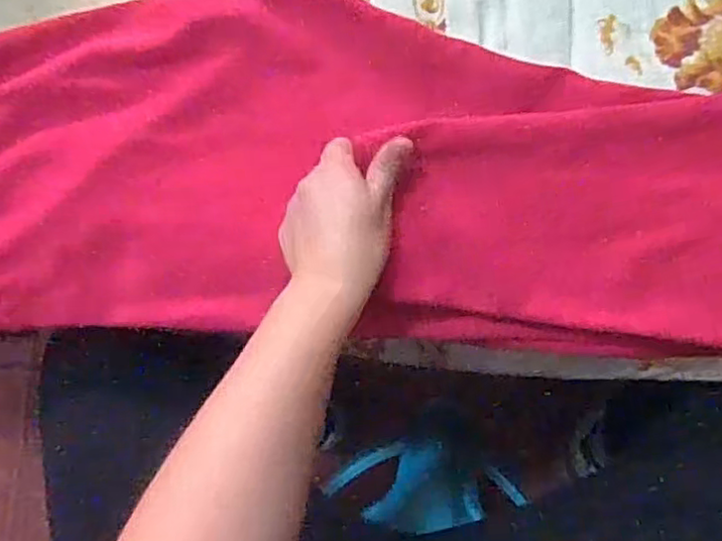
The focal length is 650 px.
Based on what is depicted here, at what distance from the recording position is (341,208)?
40.5 centimetres

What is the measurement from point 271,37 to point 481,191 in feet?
0.613

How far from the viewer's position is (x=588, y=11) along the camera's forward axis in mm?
459

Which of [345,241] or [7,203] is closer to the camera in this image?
[345,241]

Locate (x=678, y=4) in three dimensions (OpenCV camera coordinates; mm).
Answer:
(223, -187, 446)

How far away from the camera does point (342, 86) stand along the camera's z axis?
1.576ft

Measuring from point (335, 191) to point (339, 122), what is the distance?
99mm

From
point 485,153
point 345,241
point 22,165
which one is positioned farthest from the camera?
point 22,165

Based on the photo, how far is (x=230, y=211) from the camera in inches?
19.93

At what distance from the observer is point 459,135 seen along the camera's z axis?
43.5cm

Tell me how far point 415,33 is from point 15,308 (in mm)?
354

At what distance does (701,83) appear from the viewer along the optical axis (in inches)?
17.29

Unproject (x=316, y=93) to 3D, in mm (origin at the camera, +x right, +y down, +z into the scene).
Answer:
(-31, -131, 484)

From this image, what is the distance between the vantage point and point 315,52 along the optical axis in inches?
18.61

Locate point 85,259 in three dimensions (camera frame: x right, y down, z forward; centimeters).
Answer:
(-20.1, -0.9, 49.1)

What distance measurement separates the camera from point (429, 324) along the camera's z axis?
43.9 cm

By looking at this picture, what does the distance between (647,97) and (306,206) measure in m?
0.237

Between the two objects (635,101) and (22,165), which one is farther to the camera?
(22,165)

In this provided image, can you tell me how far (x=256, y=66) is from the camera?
18.76 inches

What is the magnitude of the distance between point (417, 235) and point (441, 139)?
6.6 cm

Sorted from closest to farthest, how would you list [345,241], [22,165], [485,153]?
[345,241], [485,153], [22,165]

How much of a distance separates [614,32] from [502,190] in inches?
5.57
